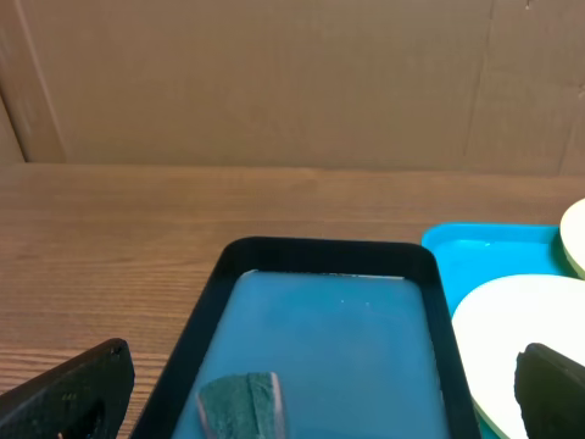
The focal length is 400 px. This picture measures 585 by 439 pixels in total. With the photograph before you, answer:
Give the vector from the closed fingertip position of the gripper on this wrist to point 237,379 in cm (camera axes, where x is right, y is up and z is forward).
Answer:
(-4.1, -6.6, 15.5)

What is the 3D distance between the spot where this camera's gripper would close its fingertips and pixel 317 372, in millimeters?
202

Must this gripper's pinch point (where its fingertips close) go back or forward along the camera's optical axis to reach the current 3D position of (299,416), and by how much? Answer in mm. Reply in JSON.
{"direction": "forward", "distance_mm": 159}

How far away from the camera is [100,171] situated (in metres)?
0.636

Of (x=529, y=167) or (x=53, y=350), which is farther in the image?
(x=529, y=167)

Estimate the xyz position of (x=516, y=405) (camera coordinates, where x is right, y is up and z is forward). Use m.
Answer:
(0.145, -0.121, 0.244)

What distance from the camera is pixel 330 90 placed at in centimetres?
56.4

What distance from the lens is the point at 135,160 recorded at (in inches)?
26.49

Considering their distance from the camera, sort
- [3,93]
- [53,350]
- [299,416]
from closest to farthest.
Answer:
[299,416], [53,350], [3,93]

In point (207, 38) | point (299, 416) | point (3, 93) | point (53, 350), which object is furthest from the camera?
point (3, 93)

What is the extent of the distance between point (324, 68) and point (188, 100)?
0.211 meters

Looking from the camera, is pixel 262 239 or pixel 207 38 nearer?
pixel 262 239

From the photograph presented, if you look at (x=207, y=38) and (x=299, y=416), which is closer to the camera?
(x=299, y=416)

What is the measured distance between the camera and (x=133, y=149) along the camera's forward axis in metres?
0.663

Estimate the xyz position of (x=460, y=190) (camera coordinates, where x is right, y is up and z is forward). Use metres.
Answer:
(0.229, 0.039, 0.523)

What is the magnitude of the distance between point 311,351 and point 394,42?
42.1cm

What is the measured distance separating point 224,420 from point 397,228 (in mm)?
293

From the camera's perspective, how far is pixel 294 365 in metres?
0.289

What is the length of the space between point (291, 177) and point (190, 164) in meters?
0.180

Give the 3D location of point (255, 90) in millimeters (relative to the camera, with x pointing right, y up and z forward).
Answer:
(-53, 187, 583)

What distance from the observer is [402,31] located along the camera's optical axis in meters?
0.510

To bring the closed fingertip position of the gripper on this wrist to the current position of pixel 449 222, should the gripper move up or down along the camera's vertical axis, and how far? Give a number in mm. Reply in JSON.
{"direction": "up", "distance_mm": 30}

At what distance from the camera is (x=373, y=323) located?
0.317 meters

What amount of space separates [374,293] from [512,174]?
0.357 m

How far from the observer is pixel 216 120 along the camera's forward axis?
61.4cm

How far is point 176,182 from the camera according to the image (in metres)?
0.593
